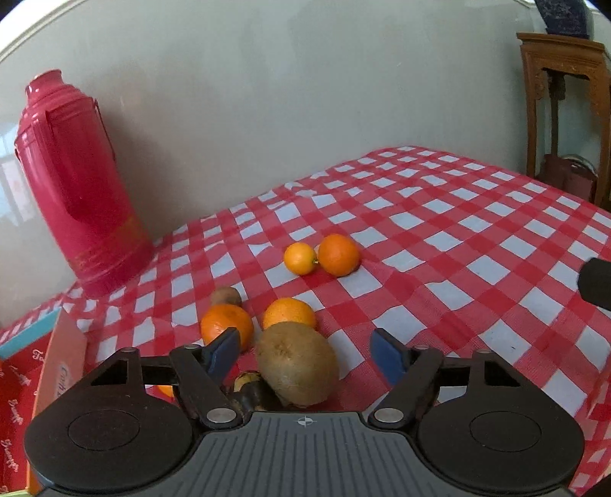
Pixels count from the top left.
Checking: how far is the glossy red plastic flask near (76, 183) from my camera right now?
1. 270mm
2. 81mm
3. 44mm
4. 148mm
1. 270mm

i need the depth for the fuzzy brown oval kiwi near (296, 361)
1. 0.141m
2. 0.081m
1. 0.141m

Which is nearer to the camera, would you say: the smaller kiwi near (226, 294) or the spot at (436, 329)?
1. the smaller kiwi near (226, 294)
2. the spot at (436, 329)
2. the spot at (436, 329)

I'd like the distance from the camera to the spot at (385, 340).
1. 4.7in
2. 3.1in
1. 4.7in

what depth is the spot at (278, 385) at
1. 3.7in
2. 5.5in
2. 5.5in

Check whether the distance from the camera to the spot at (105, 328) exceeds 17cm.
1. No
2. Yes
2. Yes

